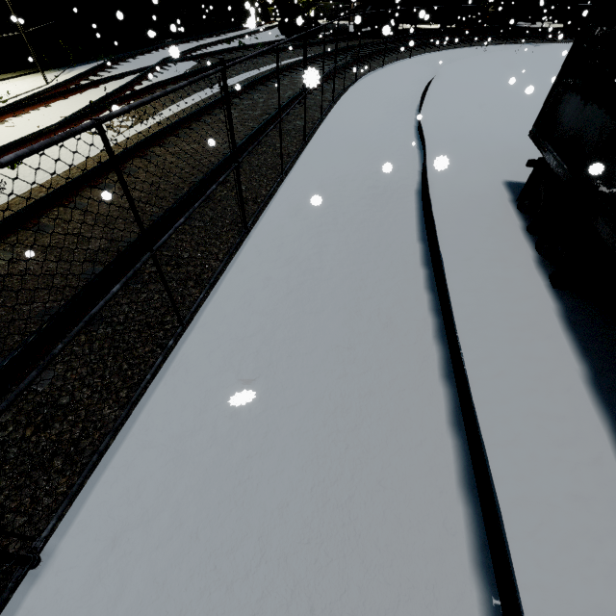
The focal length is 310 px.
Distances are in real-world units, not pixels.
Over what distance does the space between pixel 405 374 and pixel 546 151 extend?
13.8ft

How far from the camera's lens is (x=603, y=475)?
241 centimetres

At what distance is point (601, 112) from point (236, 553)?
5924 millimetres

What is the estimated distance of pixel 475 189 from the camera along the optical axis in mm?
5863

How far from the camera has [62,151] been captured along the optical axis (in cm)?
680

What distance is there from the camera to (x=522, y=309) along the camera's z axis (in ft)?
12.0

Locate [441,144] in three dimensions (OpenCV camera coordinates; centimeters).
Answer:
(325, -397, 750)

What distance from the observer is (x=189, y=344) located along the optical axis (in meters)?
3.38

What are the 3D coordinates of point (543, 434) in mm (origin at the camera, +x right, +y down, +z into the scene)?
(2004, 1078, 2623)

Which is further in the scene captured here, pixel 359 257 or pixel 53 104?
pixel 53 104

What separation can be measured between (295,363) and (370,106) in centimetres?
1046

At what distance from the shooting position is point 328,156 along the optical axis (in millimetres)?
7238

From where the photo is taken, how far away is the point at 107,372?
119 inches

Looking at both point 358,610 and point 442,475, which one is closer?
point 358,610

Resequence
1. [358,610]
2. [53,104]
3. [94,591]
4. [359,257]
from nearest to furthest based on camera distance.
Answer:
[94,591] < [358,610] < [359,257] < [53,104]

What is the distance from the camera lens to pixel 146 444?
104 inches

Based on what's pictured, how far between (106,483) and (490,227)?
5797 mm

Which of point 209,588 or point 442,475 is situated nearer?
point 209,588

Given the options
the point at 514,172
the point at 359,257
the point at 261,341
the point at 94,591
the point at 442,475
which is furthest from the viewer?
the point at 514,172

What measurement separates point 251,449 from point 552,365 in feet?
10.0

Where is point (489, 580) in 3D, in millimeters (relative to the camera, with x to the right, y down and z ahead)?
(1369, 2059, 2324)

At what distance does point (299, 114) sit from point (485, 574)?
1039cm

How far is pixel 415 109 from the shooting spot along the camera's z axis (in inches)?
437
